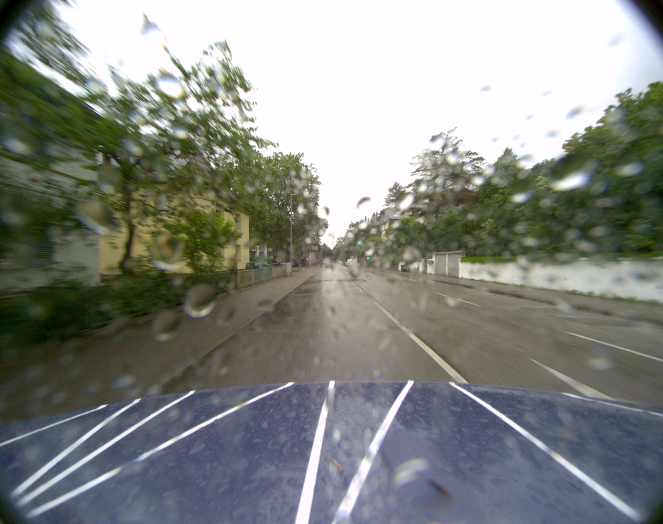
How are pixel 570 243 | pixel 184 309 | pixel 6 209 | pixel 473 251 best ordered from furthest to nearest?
pixel 473 251 > pixel 570 243 > pixel 184 309 > pixel 6 209

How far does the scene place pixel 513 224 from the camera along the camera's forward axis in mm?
14443

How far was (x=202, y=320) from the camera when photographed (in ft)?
21.4

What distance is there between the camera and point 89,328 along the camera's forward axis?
4.58 meters

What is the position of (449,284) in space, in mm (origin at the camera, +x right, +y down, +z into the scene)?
(7639, 1274, 15207)

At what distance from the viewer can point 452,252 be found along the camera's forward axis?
859 inches

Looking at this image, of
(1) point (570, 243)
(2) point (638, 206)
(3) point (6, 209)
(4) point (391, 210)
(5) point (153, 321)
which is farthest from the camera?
(4) point (391, 210)

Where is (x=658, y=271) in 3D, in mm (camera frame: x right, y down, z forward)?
(10716, 217, 7659)

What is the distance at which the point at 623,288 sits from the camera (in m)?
8.64

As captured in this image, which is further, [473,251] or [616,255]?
[473,251]

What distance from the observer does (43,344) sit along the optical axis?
441 cm

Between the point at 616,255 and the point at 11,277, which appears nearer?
the point at 11,277

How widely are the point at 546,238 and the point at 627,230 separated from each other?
3120mm

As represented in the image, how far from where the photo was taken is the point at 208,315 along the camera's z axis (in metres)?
7.03

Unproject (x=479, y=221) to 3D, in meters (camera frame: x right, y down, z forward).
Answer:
(11.02, -3.26, 17.53)

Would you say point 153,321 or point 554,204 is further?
point 554,204

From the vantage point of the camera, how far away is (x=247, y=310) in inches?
315

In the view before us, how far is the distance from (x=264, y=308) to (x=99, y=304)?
4387 millimetres

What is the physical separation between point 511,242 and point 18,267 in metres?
20.6

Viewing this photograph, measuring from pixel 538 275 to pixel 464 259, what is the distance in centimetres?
720

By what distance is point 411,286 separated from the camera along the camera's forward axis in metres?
13.4

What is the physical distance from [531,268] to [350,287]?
9.91 m

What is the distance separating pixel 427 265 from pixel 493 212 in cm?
1222
